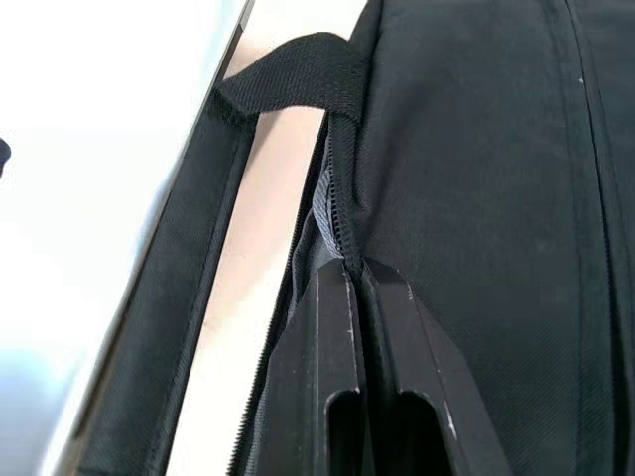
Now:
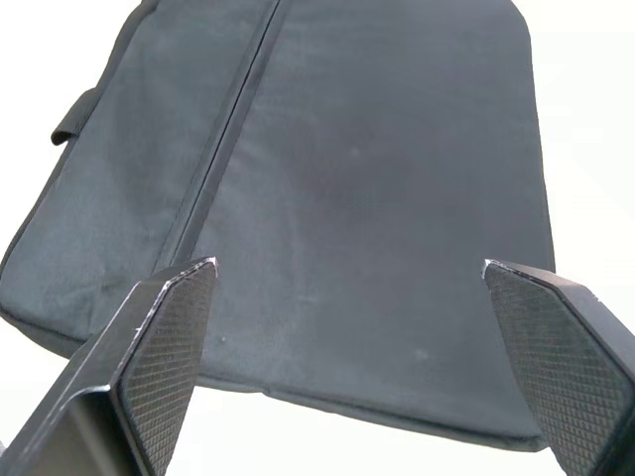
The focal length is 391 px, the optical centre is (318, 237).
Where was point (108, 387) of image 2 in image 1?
on the gripper
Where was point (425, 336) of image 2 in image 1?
out of view
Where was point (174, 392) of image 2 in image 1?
on the gripper
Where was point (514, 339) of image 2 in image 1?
on the gripper
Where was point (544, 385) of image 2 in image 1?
on the gripper
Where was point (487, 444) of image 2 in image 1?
out of view
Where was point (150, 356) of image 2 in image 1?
on the gripper
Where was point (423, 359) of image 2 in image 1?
out of view
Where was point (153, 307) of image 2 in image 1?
on the gripper
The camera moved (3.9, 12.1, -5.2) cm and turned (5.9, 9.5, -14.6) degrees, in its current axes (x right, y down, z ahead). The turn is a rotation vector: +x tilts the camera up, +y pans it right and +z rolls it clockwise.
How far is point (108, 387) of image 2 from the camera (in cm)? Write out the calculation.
Same point in image 1: it moves with the camera, so can't triangulate
Estimated depth ~ 5.7 cm
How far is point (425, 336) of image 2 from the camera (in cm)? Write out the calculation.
Same point in image 1: out of view, so can't triangulate
Estimated depth ~ 19.8 cm
